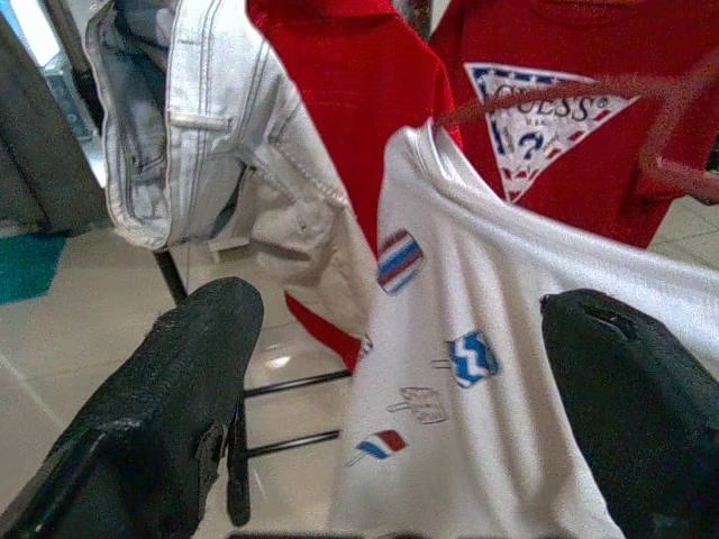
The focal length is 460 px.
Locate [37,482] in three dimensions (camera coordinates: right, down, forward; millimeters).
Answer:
(-38, 25, 53)

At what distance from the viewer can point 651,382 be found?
0.221ft

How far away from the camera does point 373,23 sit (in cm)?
46.6

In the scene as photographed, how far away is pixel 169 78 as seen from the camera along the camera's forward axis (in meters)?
0.413

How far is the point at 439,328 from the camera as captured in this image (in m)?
0.303

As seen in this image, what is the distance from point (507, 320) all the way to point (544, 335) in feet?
0.498

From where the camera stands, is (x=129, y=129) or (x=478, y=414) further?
(x=129, y=129)

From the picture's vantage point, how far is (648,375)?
0.222ft

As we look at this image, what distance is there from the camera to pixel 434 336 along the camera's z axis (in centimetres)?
30.8

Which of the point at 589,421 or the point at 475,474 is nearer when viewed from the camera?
the point at 589,421

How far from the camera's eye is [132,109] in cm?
57.1

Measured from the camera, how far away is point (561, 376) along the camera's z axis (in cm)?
9.4

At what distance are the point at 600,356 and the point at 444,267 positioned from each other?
0.201 m

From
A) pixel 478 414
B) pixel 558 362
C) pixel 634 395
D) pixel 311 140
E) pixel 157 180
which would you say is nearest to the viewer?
pixel 634 395

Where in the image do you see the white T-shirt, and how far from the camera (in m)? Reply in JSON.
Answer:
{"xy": [494, 371], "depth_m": 0.275}

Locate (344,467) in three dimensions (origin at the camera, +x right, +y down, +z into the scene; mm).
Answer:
(-18, 183, 427)

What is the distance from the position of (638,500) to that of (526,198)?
2.432ft

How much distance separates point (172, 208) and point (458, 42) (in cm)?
47.5
